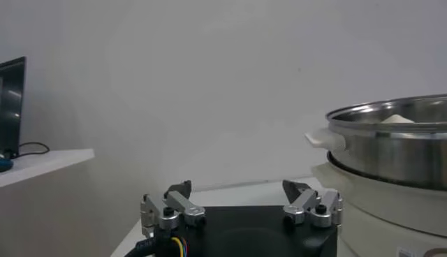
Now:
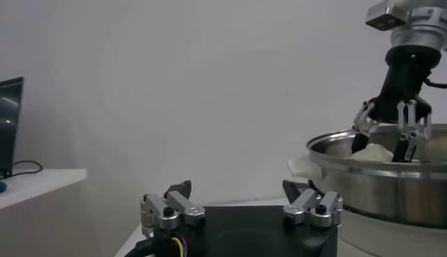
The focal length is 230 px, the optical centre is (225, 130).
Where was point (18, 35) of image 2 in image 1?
[17, 13]
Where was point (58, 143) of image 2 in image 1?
[63, 126]
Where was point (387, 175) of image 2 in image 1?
[420, 138]
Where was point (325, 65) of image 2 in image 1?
[338, 40]
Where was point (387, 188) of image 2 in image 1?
[420, 153]
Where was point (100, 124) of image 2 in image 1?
[106, 106]
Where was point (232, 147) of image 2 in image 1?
[241, 127]
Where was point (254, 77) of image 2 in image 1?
[264, 53]
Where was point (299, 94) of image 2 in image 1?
[311, 71]
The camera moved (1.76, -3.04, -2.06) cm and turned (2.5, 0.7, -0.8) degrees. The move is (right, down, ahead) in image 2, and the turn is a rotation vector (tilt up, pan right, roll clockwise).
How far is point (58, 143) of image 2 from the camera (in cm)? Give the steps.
Same point in image 1: (63, 126)
Lens distortion: small
Without the rotation = (63, 126) rotated by (-2.5, -0.7, 0.8) degrees = (59, 134)
Parallax in y = 134 - 143 = -9 px, too small to triangulate
Depth ~ 73.8 cm
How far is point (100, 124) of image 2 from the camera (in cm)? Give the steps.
Same point in image 1: (106, 106)
Lens distortion: small
Without the rotation = (106, 106) rotated by (-2.5, -0.7, 0.8) degrees = (103, 114)
Parallax in y = 114 - 124 = -10 px
Pixels from centre = 114 - 130 = -16 px
Depth = (focal length * move down - pixels from centre * move ahead) / parallax = (230 * (-3.04) - (-16) * (-2.06)) / (-10) = (-699.2 - 32.96) / (-10) = -732.16 / (-10) = 73.2 cm
